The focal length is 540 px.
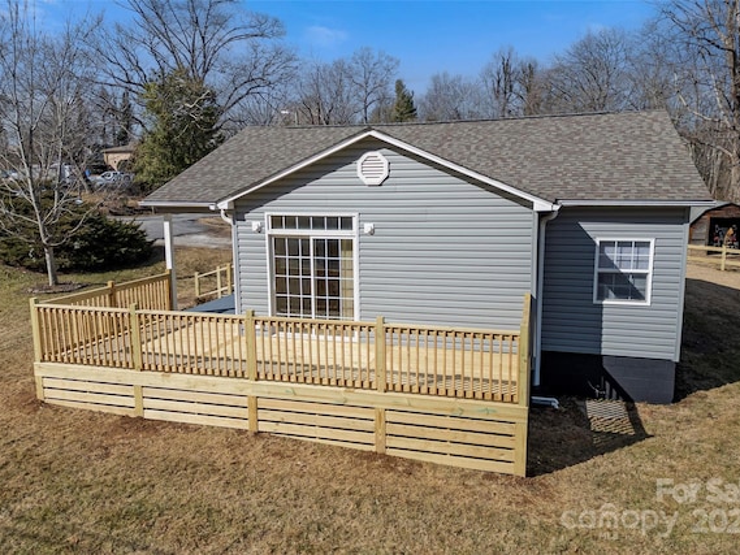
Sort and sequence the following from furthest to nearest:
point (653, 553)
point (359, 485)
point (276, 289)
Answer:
point (276, 289)
point (359, 485)
point (653, 553)

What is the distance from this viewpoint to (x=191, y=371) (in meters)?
7.70

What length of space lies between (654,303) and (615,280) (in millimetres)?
708

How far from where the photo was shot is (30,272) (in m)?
17.7

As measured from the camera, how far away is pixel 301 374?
7.28 m

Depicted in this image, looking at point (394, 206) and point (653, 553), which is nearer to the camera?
point (653, 553)

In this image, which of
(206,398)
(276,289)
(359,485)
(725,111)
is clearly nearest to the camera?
(359,485)

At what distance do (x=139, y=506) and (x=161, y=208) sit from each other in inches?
249

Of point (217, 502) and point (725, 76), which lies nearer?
point (217, 502)

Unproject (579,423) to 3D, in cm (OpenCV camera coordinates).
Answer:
(323, 225, 824)

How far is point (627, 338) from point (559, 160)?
354 cm

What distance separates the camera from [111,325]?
857 centimetres

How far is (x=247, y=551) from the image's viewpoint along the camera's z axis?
5.17 m

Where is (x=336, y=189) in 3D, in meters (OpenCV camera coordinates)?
(-0.57, -1.49, 9.04)

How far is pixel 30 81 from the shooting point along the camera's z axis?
15.4 m

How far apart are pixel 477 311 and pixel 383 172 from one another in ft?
9.09

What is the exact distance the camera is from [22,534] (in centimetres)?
542

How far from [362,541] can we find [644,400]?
6.07m

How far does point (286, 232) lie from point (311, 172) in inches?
44.1

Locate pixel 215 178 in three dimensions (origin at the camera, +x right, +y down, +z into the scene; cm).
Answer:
(-327, -209, 1135)

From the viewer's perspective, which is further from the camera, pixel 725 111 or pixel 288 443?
pixel 725 111

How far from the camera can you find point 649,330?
29.3 feet

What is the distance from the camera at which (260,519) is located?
18.6 feet
